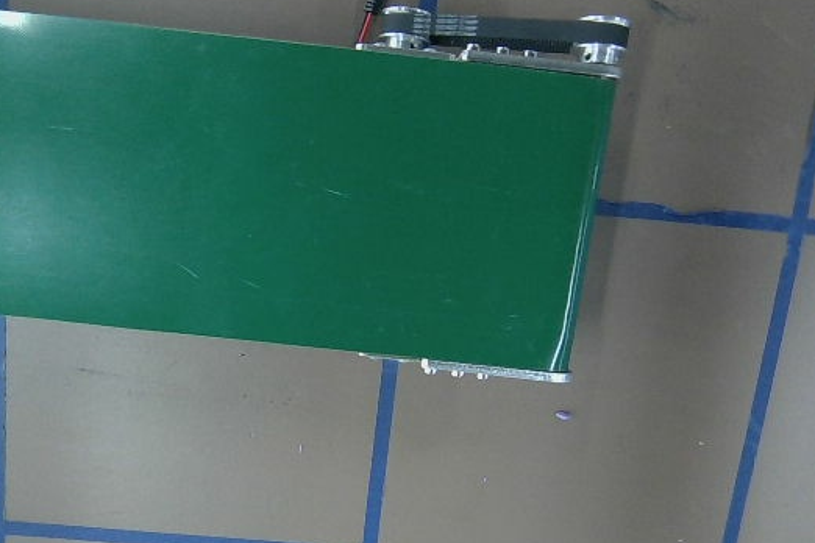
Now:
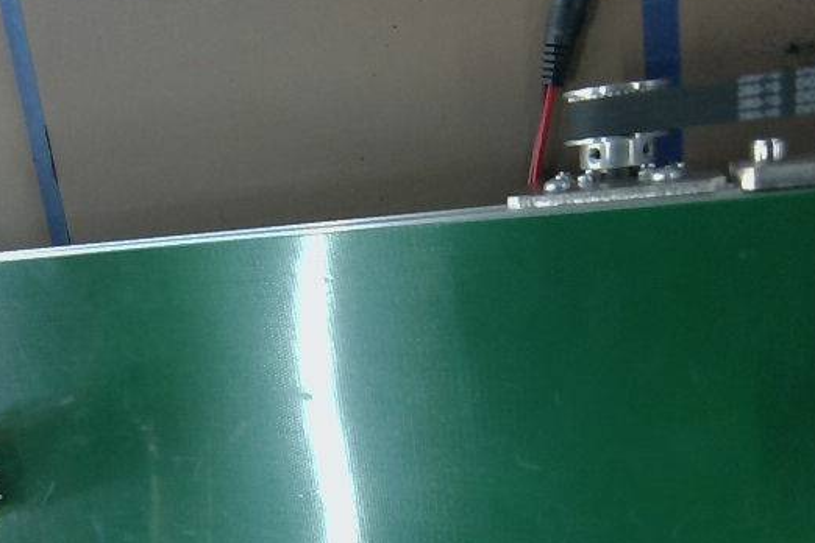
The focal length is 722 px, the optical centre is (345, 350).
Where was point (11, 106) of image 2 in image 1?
out of view
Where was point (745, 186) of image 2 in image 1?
[463, 58]
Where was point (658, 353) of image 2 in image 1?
[415, 136]
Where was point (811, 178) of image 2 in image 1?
[488, 61]
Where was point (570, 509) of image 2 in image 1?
[361, 220]
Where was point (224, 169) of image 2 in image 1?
[151, 11]
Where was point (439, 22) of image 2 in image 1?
out of view
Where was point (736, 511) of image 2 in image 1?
[439, 224]
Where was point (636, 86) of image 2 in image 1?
[418, 10]
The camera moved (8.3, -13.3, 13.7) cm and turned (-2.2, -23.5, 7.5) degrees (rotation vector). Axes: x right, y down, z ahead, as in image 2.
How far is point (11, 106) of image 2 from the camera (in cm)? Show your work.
Match in image 1: out of view, so can't triangulate
Estimated depth ≈ 30.5 cm
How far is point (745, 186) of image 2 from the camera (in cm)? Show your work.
Match in image 1: (463, 58)
Lens distortion: small
Corrected for the turn = (463, 58) rotated by (2.2, 23.5, -7.5) degrees = (762, -63)
Parallax in y = -63 - 186 = -249 px
Pixels from centre = -63 - 350 = -413 px
Depth = (focal length * move down - pixels from centre * move ahead) / parallax = (722 * (-13.3) - (-413) * 13.7) / (-249) = (-9602.6 - (-5658.1)) / (-249) = -3944.5 / (-249) = 15.8 cm
